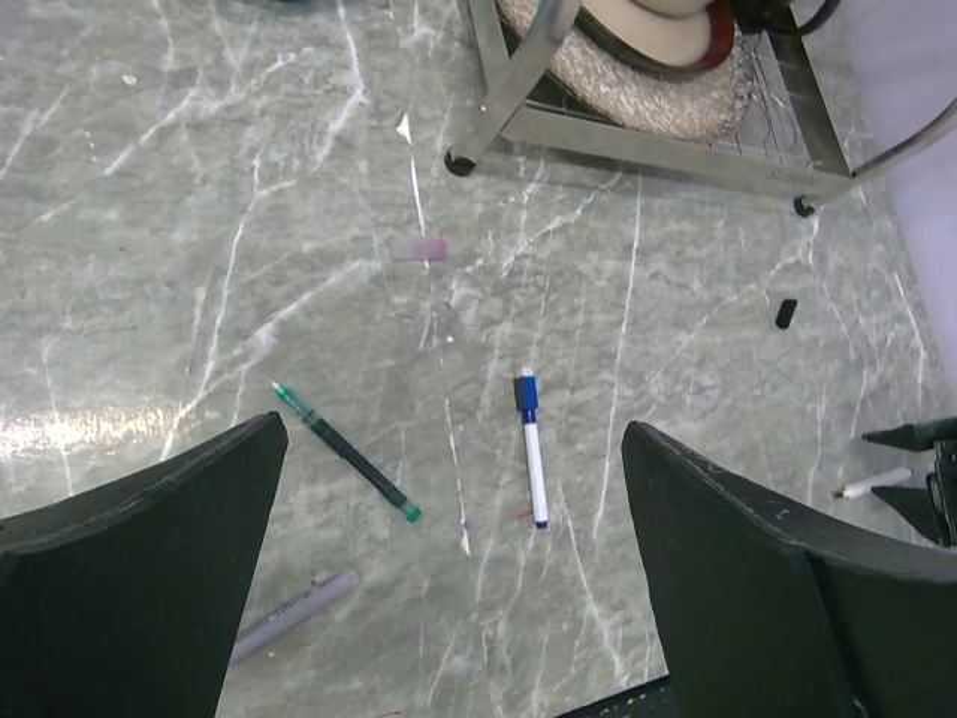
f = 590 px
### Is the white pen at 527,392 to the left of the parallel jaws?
no

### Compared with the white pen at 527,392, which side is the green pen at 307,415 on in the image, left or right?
left

